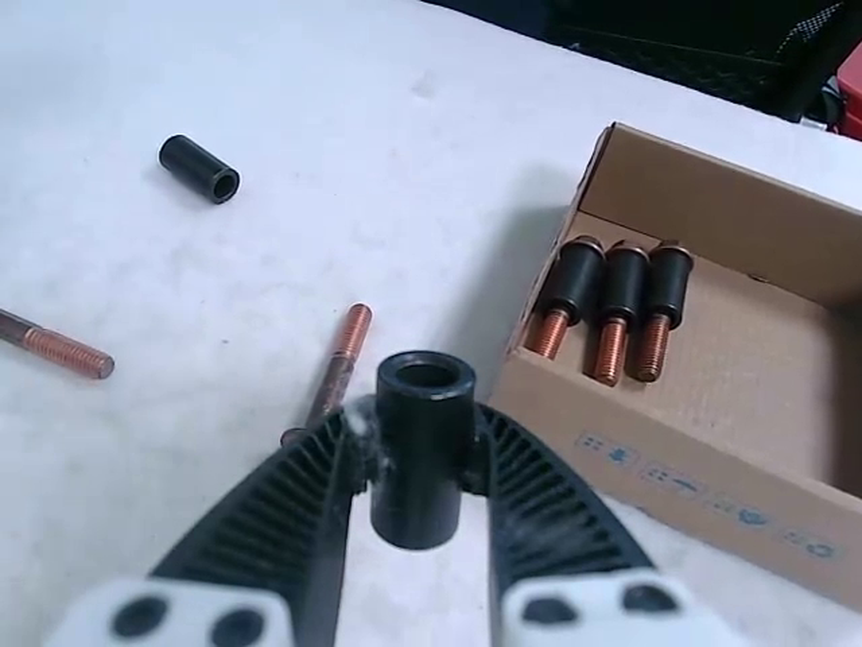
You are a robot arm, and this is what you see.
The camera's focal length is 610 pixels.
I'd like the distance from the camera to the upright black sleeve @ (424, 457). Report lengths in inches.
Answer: Approximately 4.7 inches.
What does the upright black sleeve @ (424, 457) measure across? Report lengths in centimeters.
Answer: Approximately 1.9 centimeters.
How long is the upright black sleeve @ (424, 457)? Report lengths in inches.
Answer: Approximately 1.6 inches.
